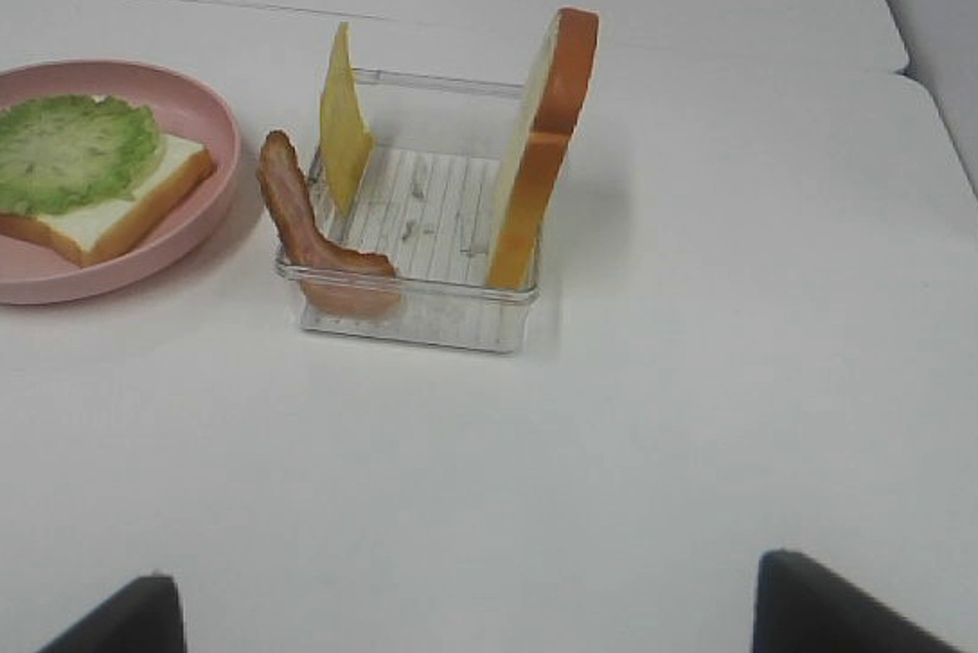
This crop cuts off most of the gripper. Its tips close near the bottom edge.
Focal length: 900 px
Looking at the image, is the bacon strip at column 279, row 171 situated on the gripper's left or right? left
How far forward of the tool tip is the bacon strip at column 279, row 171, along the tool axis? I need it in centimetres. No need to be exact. 35
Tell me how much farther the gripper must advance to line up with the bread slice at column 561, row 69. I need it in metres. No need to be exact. 0.34
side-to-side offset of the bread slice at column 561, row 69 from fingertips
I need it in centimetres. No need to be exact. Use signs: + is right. 6
